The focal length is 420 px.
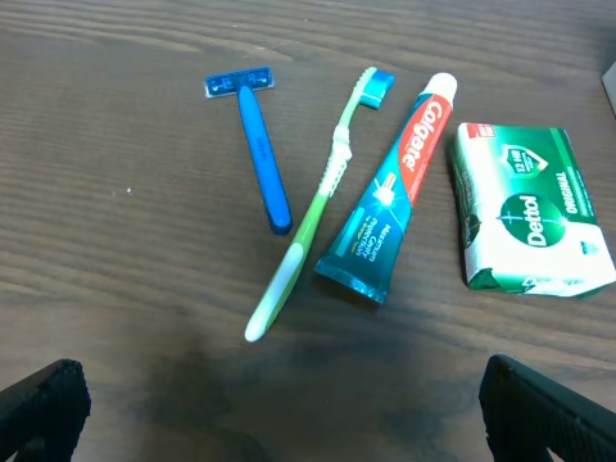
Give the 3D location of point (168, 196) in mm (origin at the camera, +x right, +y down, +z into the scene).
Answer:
(-74, -18, 216)

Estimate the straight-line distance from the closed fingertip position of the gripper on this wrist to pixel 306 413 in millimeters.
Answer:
86

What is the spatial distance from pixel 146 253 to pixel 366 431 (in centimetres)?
12.7

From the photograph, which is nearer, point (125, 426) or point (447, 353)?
point (125, 426)

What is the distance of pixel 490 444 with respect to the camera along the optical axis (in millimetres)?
87

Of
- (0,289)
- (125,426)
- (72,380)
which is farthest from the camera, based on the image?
(0,289)

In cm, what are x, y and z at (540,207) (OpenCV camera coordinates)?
(10.3, -1.1, 19.4)

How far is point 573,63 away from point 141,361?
32.2 cm

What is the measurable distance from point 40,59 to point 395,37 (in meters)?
0.24

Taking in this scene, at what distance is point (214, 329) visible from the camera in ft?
0.60

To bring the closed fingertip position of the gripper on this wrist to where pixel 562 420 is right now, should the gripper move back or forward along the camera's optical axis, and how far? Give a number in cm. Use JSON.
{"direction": "back", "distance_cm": 2.6}

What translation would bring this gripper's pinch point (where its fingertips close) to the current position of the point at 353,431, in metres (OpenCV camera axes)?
(0.027, 0.047, 0.074)

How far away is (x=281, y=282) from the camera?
0.19 m

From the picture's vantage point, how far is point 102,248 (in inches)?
7.82

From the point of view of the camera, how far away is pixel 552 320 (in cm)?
19.9

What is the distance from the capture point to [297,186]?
0.23 m

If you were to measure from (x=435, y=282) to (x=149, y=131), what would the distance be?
177 millimetres

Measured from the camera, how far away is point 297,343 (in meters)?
0.18

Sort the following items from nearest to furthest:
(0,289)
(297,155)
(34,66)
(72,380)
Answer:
(72,380)
(0,289)
(297,155)
(34,66)

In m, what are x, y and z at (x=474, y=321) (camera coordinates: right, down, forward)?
(0.075, 0.041, 0.195)

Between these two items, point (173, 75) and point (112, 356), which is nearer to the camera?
point (112, 356)

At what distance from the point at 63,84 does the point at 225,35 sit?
0.11 metres

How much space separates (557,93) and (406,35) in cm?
10.4

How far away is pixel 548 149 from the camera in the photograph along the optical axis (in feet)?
0.70

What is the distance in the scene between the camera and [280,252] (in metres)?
0.20

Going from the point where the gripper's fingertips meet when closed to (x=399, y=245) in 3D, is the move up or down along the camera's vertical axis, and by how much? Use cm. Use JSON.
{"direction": "up", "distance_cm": 2.7}

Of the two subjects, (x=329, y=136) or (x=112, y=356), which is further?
(x=329, y=136)
